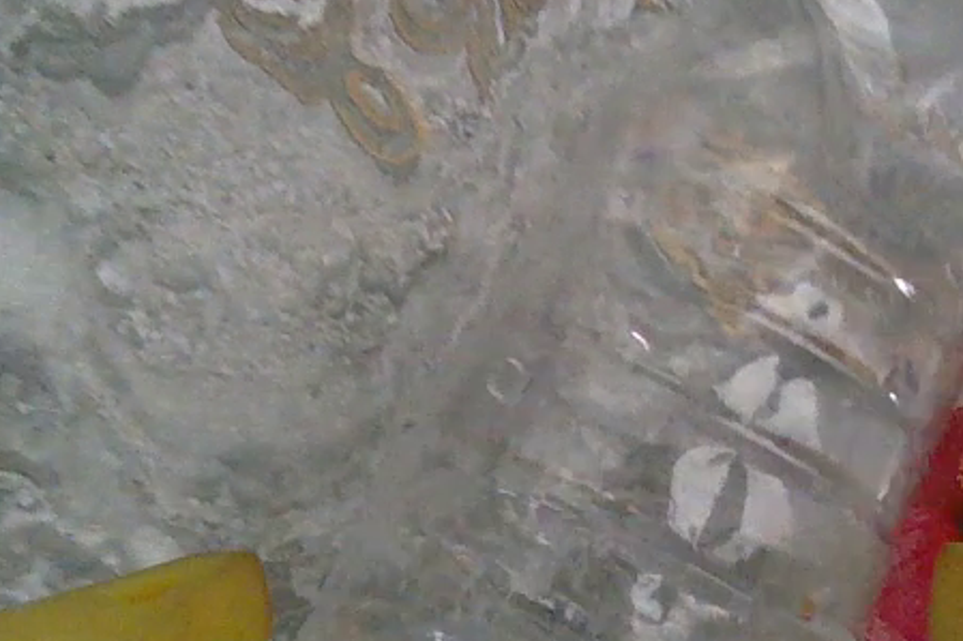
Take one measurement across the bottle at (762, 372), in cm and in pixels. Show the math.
Physical size ≈ 7.7 cm
Edges: (507, 256), (924, 446)
Size in the image = √((924 - 507)² + (446 - 256)²) = 458 px
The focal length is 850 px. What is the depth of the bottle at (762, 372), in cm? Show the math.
Depth = focal length · physical size / size in the image = 850 · 7.7 / 458 = 14.3 cm
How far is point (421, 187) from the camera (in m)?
0.13
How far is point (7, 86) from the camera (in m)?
0.12
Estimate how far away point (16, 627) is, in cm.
7.3
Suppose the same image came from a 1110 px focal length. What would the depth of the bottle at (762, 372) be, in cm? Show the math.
Depth = focal length · physical size / size in the image = 1110 · 7.7 / 458 = 18.7 cm
